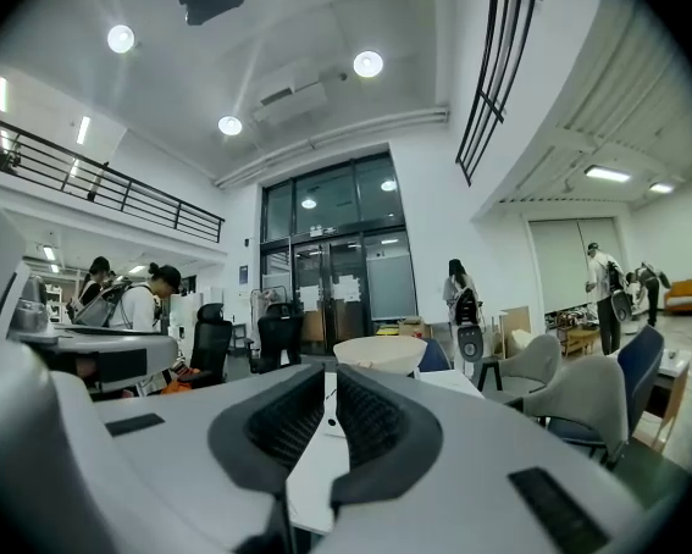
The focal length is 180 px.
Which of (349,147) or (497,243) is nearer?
(497,243)

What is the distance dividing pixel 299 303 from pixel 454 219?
3.456 meters

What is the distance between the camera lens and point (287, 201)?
4.366m

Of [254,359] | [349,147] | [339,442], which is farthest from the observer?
[349,147]

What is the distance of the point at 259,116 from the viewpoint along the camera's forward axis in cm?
291.1

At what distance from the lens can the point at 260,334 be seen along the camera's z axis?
5.332 feet

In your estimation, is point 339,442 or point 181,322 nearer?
point 339,442

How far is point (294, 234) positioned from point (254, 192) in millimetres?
1758

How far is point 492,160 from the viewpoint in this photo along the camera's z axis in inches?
72.16

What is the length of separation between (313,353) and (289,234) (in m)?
2.714

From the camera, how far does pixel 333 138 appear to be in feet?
11.422

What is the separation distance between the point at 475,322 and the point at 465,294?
14.25 inches

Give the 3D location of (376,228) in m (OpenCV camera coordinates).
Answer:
(0.605, -0.947, 3.545)

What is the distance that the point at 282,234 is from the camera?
14.011ft

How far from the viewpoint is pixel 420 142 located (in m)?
3.246

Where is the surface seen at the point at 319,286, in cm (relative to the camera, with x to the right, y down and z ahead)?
(-55.7, 19.2, 378.5)

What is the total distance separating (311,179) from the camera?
4.263 m
